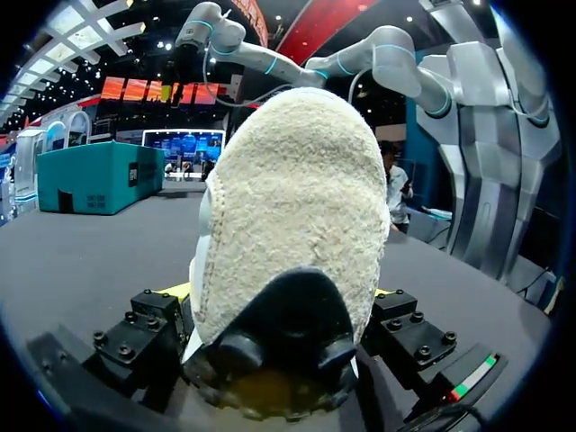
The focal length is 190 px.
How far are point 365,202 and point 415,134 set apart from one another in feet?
8.007

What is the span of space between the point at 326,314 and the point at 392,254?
26.0 centimetres

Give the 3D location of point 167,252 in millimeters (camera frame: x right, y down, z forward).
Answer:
(-130, 42, 187)

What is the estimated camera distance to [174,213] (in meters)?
0.328

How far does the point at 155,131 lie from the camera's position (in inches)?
150.21

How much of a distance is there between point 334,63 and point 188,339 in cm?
75.2

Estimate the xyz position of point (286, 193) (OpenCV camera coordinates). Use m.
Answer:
(0.001, -0.006, 0.051)

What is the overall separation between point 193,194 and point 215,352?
1.823 ft

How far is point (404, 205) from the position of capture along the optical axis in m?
1.490

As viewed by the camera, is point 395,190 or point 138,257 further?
point 395,190

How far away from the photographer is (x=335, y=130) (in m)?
0.053

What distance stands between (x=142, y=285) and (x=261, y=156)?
0.152m

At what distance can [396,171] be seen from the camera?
156.3 centimetres

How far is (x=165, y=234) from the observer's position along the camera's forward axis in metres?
0.232

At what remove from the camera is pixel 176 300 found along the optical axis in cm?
6.8

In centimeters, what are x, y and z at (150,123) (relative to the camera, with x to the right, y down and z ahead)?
(-348.0, -243.3, 372.4)

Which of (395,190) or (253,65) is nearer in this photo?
(253,65)

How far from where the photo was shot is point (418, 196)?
69.43 inches

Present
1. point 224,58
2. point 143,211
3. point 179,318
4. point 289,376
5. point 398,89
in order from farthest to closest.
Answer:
1. point 224,58
2. point 398,89
3. point 143,211
4. point 179,318
5. point 289,376

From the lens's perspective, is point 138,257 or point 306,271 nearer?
point 306,271

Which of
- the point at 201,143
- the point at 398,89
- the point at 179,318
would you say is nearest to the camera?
the point at 179,318

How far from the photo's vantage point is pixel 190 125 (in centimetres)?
422.6

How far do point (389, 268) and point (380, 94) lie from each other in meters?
4.974
